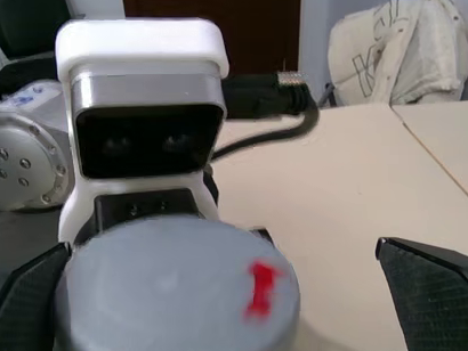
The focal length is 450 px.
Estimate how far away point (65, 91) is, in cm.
12.3
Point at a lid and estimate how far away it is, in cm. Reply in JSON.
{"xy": [179, 305], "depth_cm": 7.9}
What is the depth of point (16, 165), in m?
0.230
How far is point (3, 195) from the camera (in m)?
0.242
